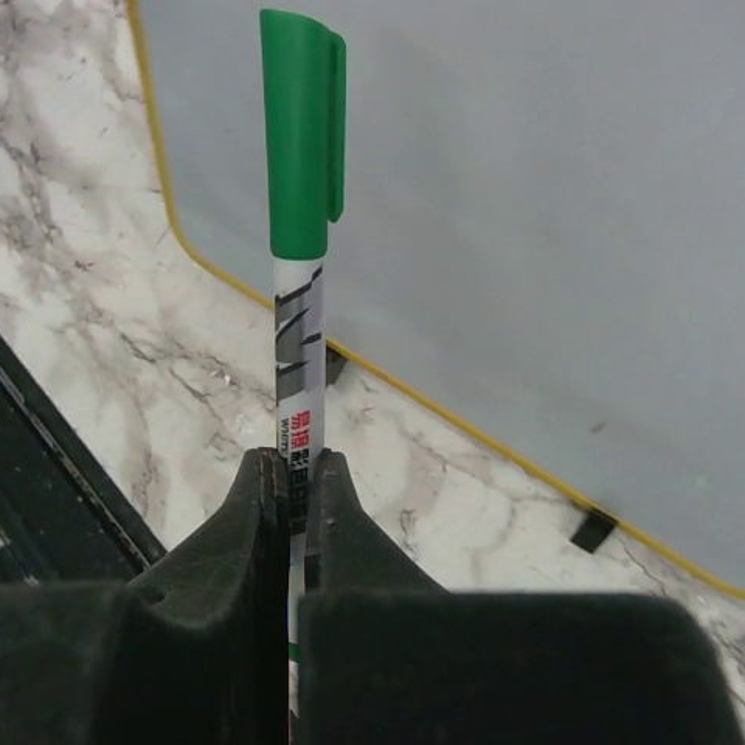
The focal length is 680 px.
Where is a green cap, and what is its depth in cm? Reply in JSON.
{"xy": [300, 45], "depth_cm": 11.3}
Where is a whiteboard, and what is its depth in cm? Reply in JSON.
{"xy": [657, 256], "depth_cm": 20.6}
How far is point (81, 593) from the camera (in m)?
0.03
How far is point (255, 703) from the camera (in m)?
0.06
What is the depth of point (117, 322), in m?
0.42
